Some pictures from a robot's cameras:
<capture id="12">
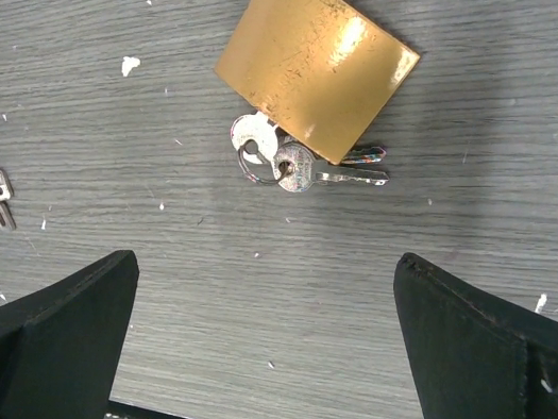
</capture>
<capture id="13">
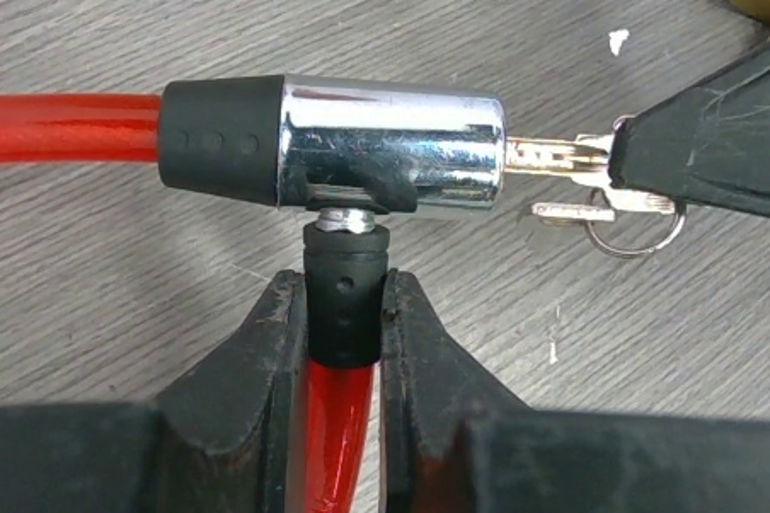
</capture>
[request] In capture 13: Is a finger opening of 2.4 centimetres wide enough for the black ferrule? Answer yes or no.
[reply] yes
